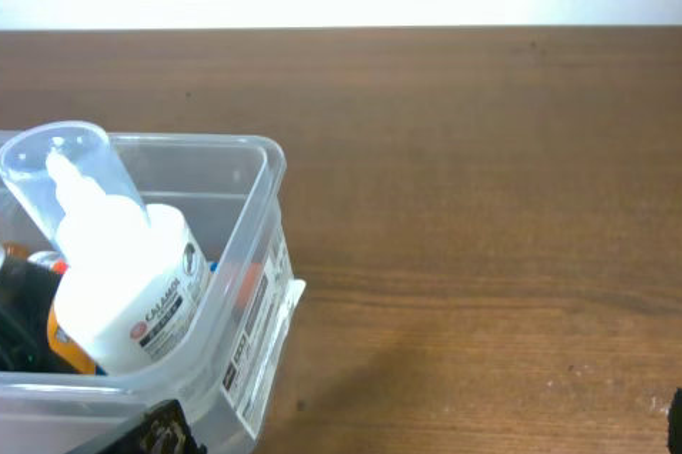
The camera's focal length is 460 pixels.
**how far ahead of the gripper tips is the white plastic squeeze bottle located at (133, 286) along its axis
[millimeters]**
67 mm.

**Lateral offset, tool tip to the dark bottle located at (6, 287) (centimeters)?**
Left 15.4 cm.

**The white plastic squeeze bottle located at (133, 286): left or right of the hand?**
Left.

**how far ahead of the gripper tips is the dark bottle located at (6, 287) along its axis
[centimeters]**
8.1 cm.

